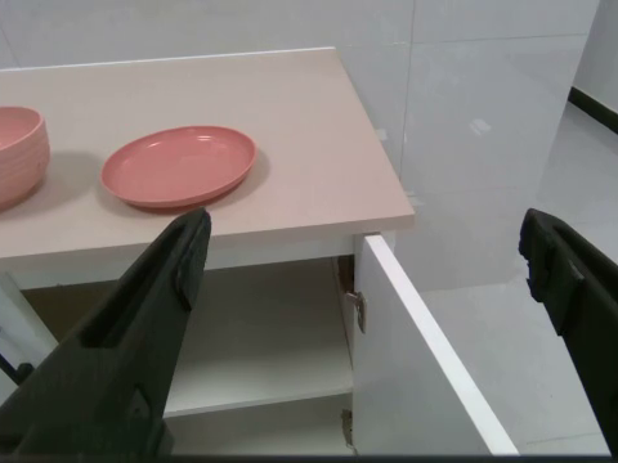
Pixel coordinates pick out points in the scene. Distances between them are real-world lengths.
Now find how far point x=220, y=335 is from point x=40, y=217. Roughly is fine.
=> roughly 381 mm
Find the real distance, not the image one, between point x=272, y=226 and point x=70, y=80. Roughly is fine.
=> roughly 628 mm
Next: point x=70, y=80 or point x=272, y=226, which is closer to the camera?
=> point x=272, y=226
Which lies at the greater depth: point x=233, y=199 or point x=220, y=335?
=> point x=220, y=335
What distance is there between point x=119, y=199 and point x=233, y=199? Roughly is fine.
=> roughly 127 mm
